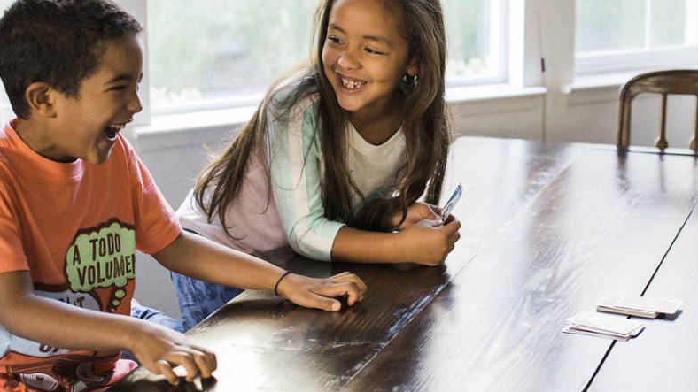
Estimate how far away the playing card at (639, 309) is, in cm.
202.5
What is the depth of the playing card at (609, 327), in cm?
194.8
